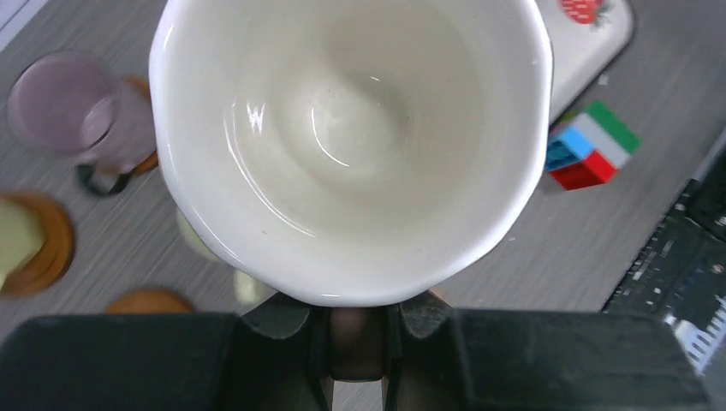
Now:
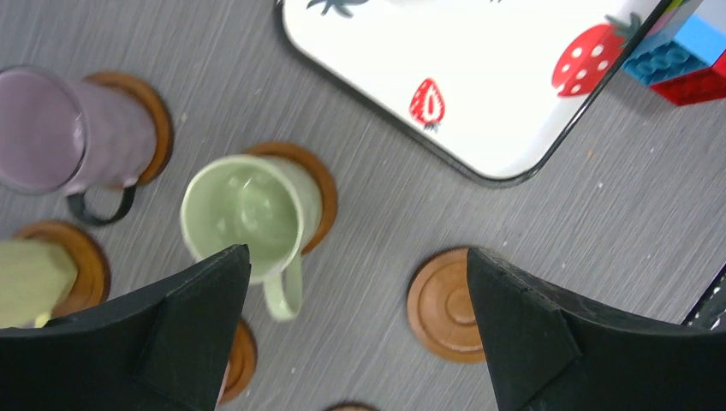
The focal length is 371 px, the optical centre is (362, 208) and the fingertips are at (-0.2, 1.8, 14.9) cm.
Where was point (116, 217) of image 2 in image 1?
[111, 192]
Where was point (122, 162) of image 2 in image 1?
[131, 147]
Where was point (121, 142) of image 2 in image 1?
[135, 131]
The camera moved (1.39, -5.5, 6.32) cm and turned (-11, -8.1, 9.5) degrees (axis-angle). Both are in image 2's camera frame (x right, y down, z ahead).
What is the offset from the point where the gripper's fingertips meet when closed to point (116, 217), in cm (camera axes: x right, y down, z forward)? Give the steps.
Match in image 1: (111, 192)
Lens distortion: small
With the camera's turn undone = (111, 192) rotated by (11, 8.1, -9.5) degrees = (173, 159)
Disparity in y = 159 - 217 = -58 px
Pixels from centre = 159 - 208 = -49 px
Depth = (focal length · move down - pixels from centre · move ahead) / disparity = (371 · (-5.5) - (-49) · 6.32) / (-58) = (-2040.5 - (-309.68)) / (-58) = -1730.82 / (-58) = 29.8 cm
Right of the camera ≈ -20.0 cm
Down from the camera ≈ 0.7 cm
Offset = (right, down, depth) - fingertips = (-20.0, 0.7, 29.8) - (-0.2, 1.8, 14.9) = (-19.8, -1.1, 14.9) cm
Between the fingers? no
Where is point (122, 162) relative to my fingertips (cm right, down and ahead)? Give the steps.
Match in image 1: (131, 147)
Lens distortion: small
With the camera's turn undone = (131, 147) rotated by (11, 8.1, -9.5) degrees = (179, 113)
Disparity in x = 179 - 122 = 57 px
Pixels from centre = 179 - 362 = -183 px
Depth = (focal length · move right - pixels from centre · move ahead) / disparity = (371 · 1.39 - (-183) · 6.32) / 57 = (515.69 - (-1156.56)) / 57 = 1672.25 / 57 = 29.3 cm
Right of the camera ≈ -19.2 cm
Down from the camera ≈ -3.7 cm
Offset = (right, down, depth) - fingertips = (-19.2, -3.7, 29.3) - (-0.2, 1.8, 14.9) = (-19.0, -5.5, 14.4) cm
Between the fingers? no
